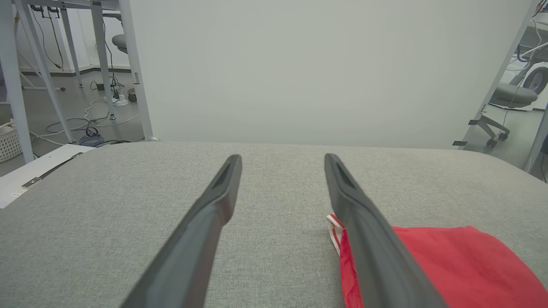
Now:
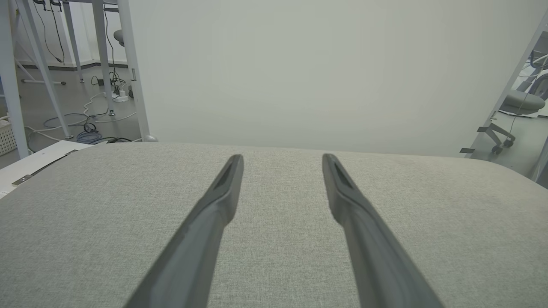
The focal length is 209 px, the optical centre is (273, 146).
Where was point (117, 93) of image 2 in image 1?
[117, 97]
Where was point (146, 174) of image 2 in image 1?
[155, 170]
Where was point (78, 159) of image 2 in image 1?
[89, 158]
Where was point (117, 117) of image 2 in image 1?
[117, 121]
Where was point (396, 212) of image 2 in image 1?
[387, 197]
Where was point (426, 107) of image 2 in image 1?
[418, 102]
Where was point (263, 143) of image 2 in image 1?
[262, 141]
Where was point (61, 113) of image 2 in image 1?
[63, 118]
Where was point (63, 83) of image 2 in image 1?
[62, 89]
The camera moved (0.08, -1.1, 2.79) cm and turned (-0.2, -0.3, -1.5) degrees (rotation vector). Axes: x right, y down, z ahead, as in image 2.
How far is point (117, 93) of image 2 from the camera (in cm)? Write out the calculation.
Same point in image 1: (117, 97)
Lens distortion: small
Corrected for the turn = (117, 97) rotated by (0.2, 0.3, 1.5) degrees = (120, 92)
Shift in x = 120 - 117 = 3 px, too small to triangulate
Estimated depth ≈ 168.2 cm
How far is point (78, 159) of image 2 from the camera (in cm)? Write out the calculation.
Same point in image 1: (89, 158)
Lens distortion: too large to triangulate
Estimated depth ≈ 36.9 cm
